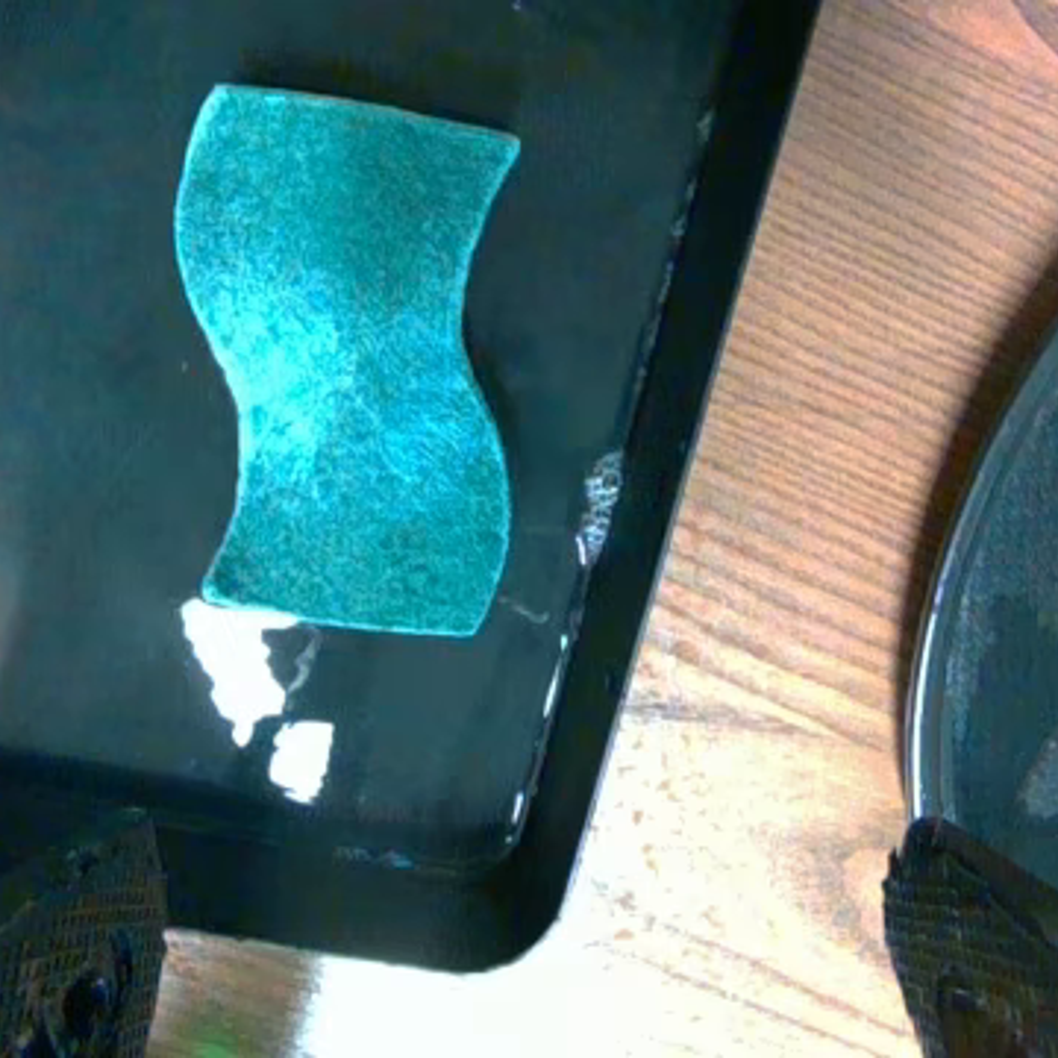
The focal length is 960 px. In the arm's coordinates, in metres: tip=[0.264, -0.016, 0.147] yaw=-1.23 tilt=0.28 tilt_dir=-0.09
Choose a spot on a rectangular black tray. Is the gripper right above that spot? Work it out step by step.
Rectangular black tray: at (1, 439)
Going straight down, the gripper lands at: (457, 556)
Offset right in the picture ≈ -0.109 m
Offset up in the picture ≈ 0.025 m
Picture right, in the arm's axes = (cos(yaw), sin(yaw)) = (cos(-1.23), sin(-1.23)) = (0.334, -0.942)
Picture up, in the arm's axes = (-sin(yaw), cos(yaw)) = (0.942, 0.334)
Move = offset right × picture right + offset up × picture up = -0.109 × (0.334, -0.942) + 0.025 × (0.942, 0.334) = (-0.013, 0.111) m
New position = tip + move = (0.264, -0.016) + (-0.013, 0.111) = (0.251, 0.095) m
Distance to move = √((-0.013)² + 0.111²) = 0.112 m
Lined up (within 0.02 m)? 0.112 ≥ 0.02, so no
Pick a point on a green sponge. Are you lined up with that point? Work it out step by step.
Green sponge: at (339, 189)
Going straight down, the gripper lands at: (457, 556)
Offset right in the picture ≈ -0.025 m
Offset up in the picture ≈ 0.082 m
Picture right, in the arm's axes = (cos(yaw), sin(yaw)) = (cos(-1.23), sin(-1.23)) = (0.334, -0.942)
Picture up, in the arm's axes = (-sin(yaw), cos(yaw)) = (0.942, 0.334)
Move = offset right × picture right + offset up × picture up = -0.025 × (0.334, -0.942) + 0.082 × (0.942, 0.334) = (0.069, 0.051) m
New position = tip + move = (0.264, -0.016) + (0.069, 0.051) = (0.333, 0.035) m
Distance to move = √(0.069² + 0.051²) = 0.086 m
Lined up (within 0.02 m)? 0.086 ≥ 0.02, so no
